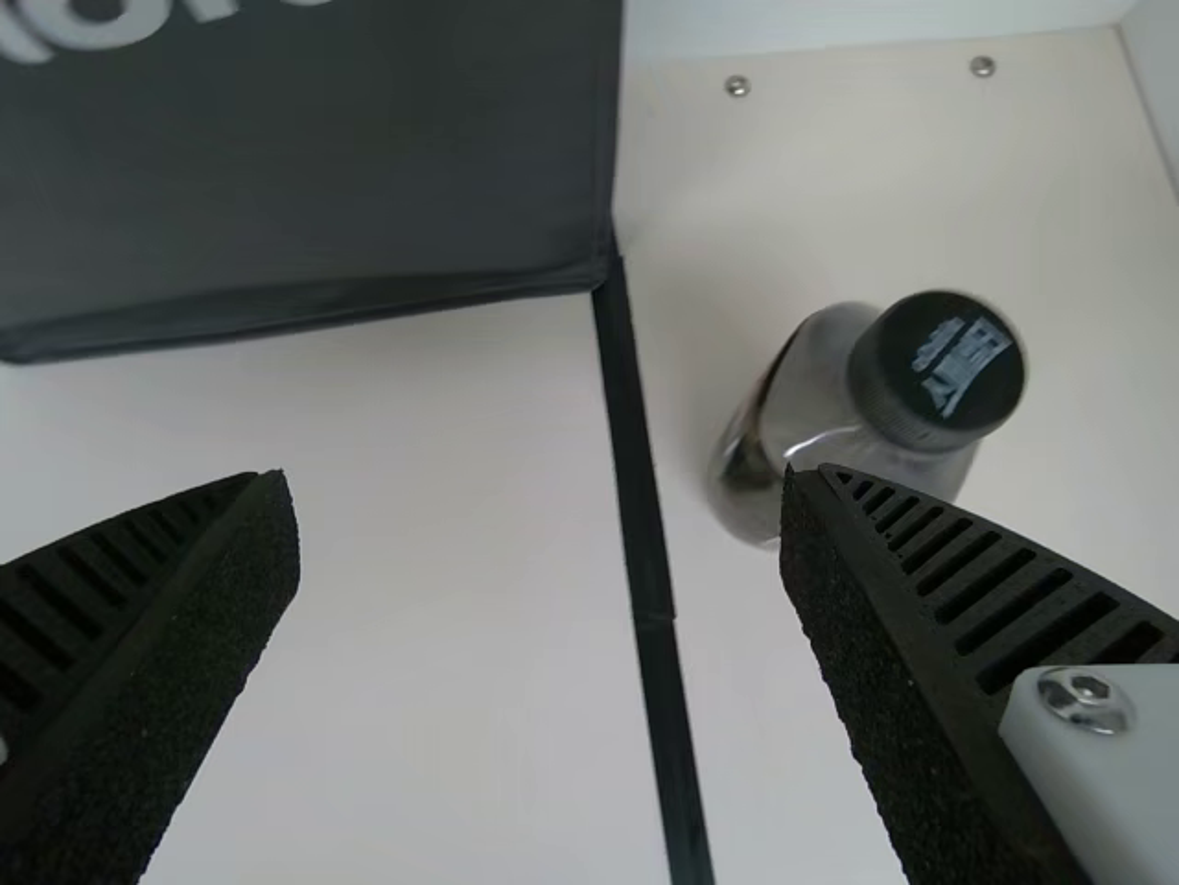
**Is a gripper opening of 3 cm too small to fit around the black cap seen at x=934, y=369? (Y/N)**
Y

**Tell me the move, in the camera's own directions (left/right, up/down, forward/back), that brings the black cap seen at x=934, y=369 to where the bottle seen at x=890, y=395 is. (Unit: cm)**
1.1 cm to the left, then 0.6 cm down, then 0.0 cm forward

